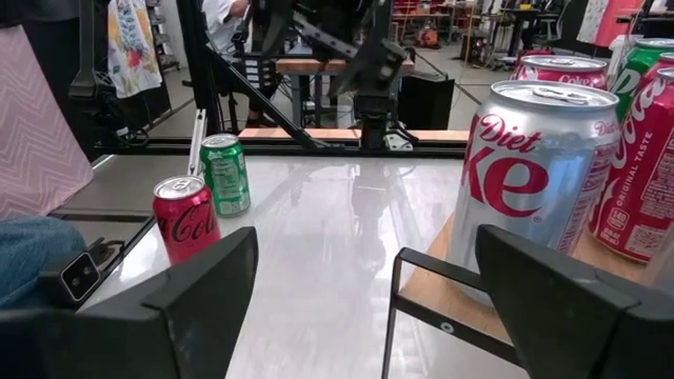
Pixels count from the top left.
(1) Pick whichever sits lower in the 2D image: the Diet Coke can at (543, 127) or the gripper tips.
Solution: The gripper tips are lower in the 2D image.
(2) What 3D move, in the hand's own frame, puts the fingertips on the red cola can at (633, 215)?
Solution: Measured from the fingertips in the gripper frame, the red cola can at (633, 215) lies 0.189 metres right, 0.040 metres down and 0.113 metres forward.
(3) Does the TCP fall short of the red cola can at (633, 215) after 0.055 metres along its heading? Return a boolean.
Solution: true
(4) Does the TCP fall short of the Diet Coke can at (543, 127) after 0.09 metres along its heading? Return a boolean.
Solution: false
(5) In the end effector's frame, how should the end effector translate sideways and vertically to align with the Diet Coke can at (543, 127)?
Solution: The gripper should go 0.079 metres right and 0.030 metres up.
